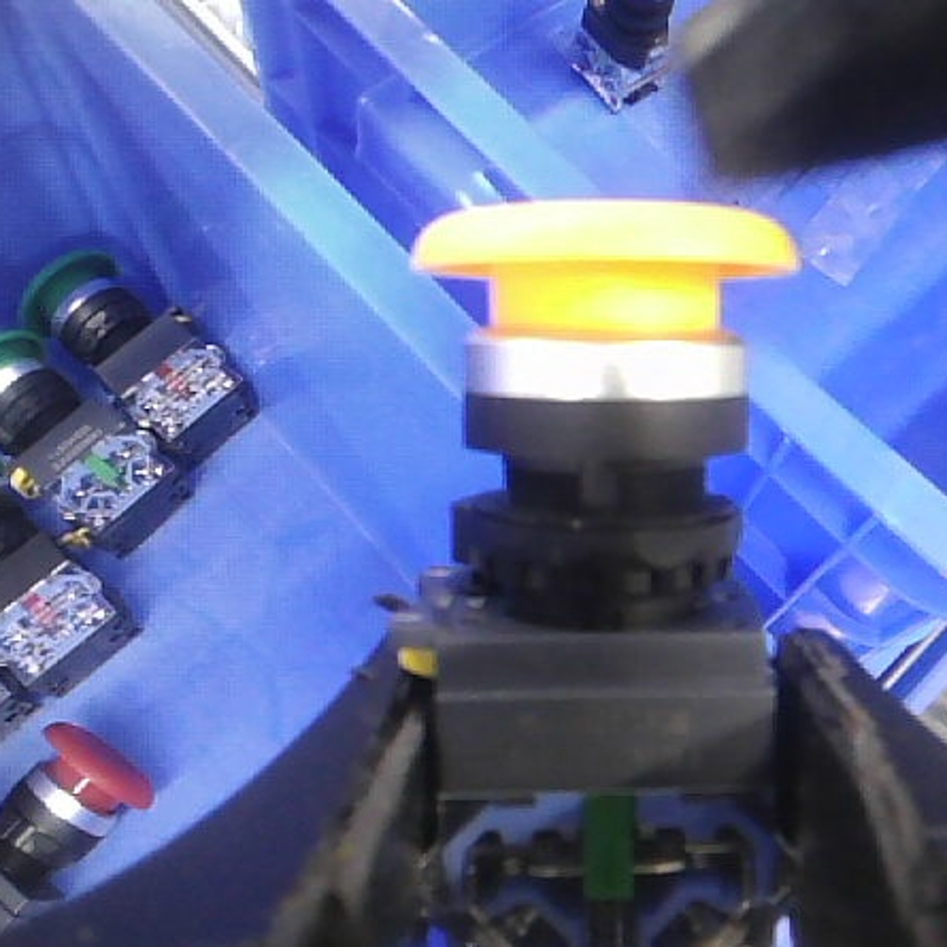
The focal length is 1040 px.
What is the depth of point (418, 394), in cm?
24.9
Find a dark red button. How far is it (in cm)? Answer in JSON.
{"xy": [92, 767], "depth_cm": 29.7}
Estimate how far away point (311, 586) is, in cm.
36.1
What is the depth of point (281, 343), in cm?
30.7
